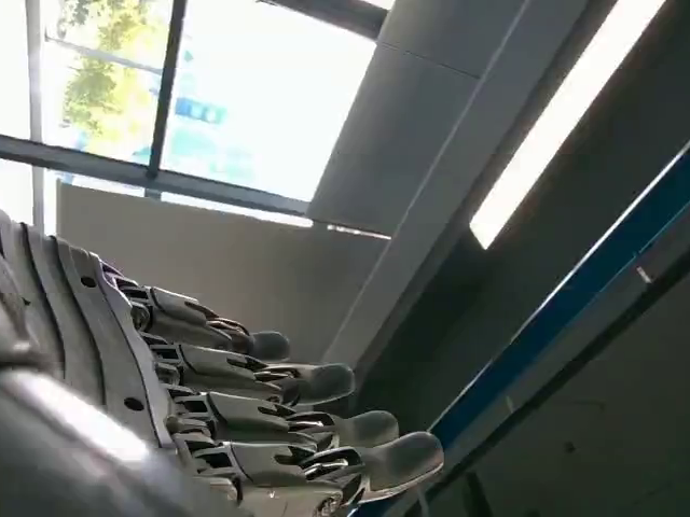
distance camera to the point at [256, 263]: 3.9 metres
the point at [561, 439] distance from lens: 3.0 metres
distance between the point at [152, 249] and the point at [256, 263]: 0.8 metres
the point at [243, 47] distance to camera: 2.8 metres
the point at [152, 249] camera range: 3.6 metres
camera-to-point at [323, 140] distance: 3.4 metres
